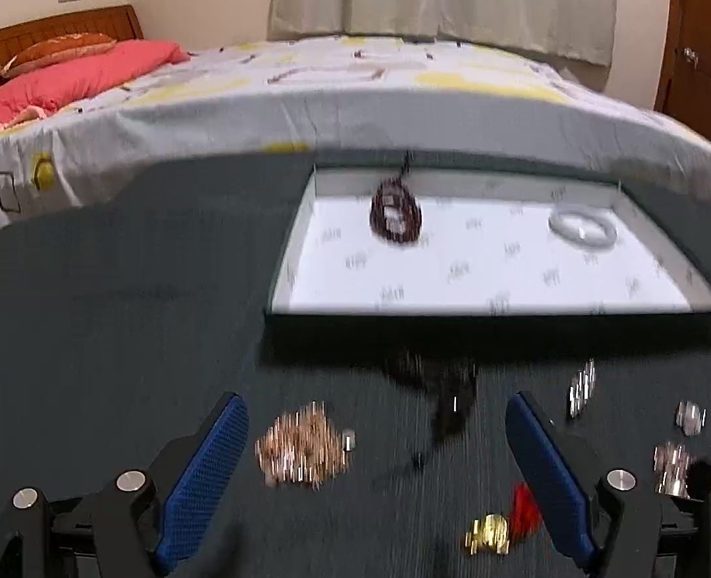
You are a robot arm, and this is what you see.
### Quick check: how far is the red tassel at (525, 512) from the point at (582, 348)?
About 11.7 cm.

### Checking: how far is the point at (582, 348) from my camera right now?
About 21.9 cm.

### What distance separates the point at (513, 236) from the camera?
About 33.0 cm.

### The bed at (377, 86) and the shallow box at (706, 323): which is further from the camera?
The bed.

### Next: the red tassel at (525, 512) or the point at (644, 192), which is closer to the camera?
The red tassel at (525, 512).

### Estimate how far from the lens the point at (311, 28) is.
About 162.3 cm.

